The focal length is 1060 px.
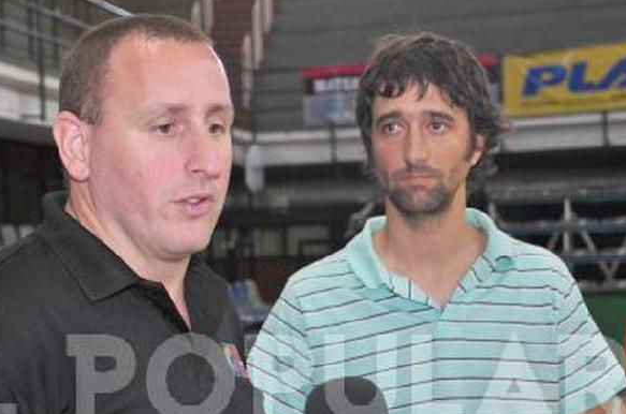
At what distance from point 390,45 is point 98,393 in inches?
43.2

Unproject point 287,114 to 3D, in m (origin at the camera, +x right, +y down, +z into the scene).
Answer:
(-0.38, -1.37, 15.63)

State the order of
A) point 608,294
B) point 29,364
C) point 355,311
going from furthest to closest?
point 608,294 → point 355,311 → point 29,364

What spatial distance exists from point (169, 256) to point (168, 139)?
0.17 metres

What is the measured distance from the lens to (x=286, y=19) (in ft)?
58.8

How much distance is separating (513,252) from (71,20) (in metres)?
10.0

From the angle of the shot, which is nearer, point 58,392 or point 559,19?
point 58,392

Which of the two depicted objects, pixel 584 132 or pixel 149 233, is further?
pixel 584 132

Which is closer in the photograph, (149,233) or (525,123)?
(149,233)

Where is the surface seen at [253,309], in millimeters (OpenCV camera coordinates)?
(-732, 1271, 13131)

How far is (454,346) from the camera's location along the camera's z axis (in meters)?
1.97

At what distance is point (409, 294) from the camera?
1989 mm

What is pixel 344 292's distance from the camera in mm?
2023

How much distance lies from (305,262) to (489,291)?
1359 centimetres

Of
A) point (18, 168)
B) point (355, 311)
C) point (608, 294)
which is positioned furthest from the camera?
point (18, 168)

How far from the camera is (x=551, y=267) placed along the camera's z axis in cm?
206

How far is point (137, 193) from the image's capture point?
4.63ft

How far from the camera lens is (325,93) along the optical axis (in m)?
13.6

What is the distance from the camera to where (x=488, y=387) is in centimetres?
195

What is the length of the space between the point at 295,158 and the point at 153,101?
42.4 feet

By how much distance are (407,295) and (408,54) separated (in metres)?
0.47

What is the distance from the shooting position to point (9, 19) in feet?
50.4

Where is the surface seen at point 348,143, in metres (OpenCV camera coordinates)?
(0.46, -0.84, 13.99)
